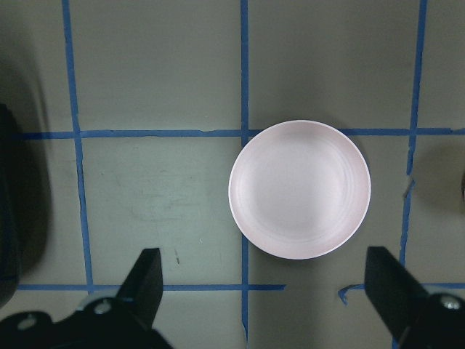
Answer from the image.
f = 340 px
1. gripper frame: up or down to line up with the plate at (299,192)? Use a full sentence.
In the gripper's frame, the vertical direction toward the plate at (299,192) is down.
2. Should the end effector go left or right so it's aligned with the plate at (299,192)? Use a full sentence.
To reach the plate, the hand has to go right.
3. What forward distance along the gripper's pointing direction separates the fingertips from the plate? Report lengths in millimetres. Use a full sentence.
For the fingertips to be even with the plate, the arm must advance 333 millimeters.
